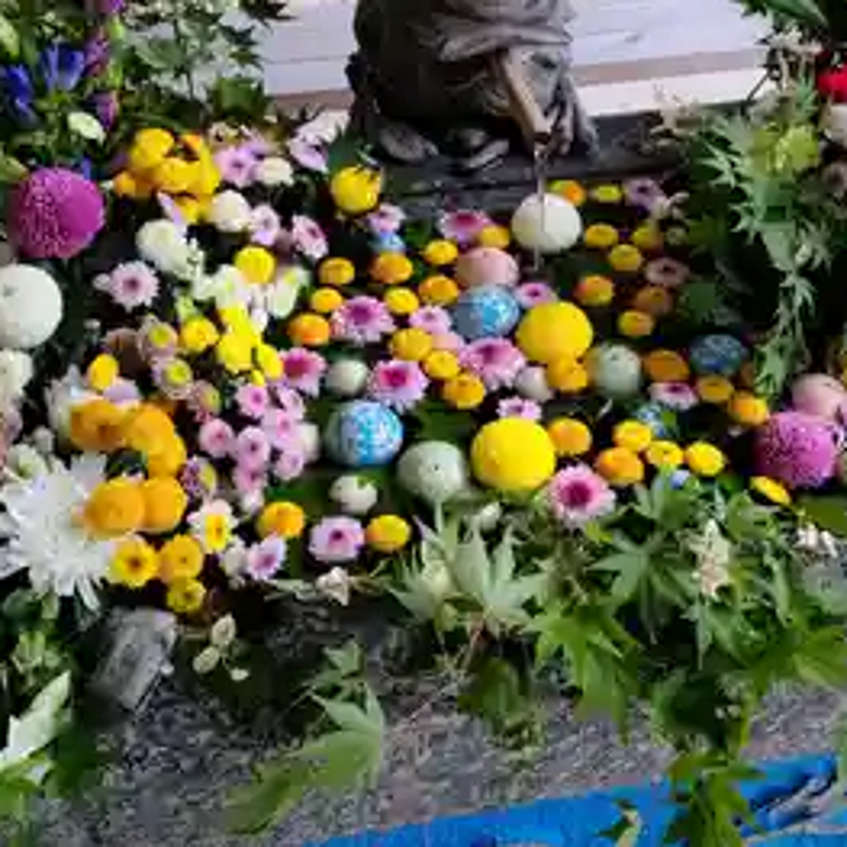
> What distance separates the white chrysanthemum at (49, 529) from the camera? (Unit: feet) Round it. Number only.
5
> What's the depth of the pink chrysanthemum at (56, 214) in this frame? (Unit: feet) Round it. Number only.
5
> 10 ft — is the point at (835, 33) closer than that to the camera?
Yes.
